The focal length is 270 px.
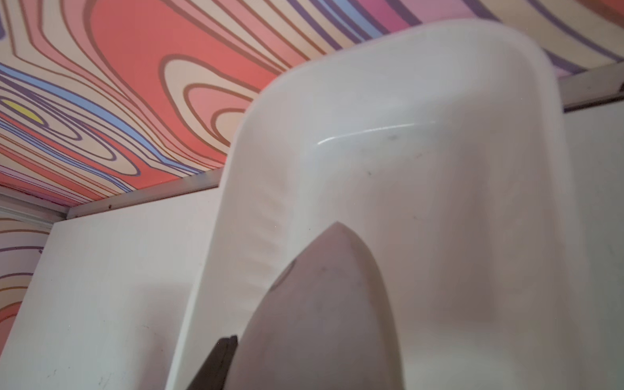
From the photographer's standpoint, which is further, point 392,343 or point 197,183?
point 197,183

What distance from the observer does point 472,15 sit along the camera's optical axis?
158 millimetres

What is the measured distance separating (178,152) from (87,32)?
0.12 m

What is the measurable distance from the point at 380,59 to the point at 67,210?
0.55m

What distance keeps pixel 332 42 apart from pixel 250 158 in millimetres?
93

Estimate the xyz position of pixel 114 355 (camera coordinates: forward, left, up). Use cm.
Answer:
(25.1, 19.7, -14.9)

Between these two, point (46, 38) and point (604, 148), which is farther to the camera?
point (46, 38)

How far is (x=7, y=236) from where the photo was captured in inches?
17.11

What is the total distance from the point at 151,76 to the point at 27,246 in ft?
1.61

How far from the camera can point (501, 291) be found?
0.14 metres

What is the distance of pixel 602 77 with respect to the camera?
175mm

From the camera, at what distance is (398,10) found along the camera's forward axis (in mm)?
158

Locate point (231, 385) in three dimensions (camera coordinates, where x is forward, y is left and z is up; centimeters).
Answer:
(7.0, 2.2, -4.8)

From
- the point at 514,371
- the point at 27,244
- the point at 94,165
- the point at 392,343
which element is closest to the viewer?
the point at 392,343

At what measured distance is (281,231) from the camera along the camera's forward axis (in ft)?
0.72

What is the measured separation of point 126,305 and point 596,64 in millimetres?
430

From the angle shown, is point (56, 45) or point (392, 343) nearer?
point (392, 343)

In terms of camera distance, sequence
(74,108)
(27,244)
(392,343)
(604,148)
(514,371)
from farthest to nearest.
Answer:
(27,244) > (74,108) > (604,148) > (514,371) > (392,343)

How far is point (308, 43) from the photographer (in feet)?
0.58

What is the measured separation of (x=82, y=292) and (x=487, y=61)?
0.46 metres

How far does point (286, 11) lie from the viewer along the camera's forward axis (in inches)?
6.38

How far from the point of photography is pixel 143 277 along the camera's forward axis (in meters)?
0.28

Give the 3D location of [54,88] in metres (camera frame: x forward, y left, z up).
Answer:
(0.222, 0.223, 0.085)
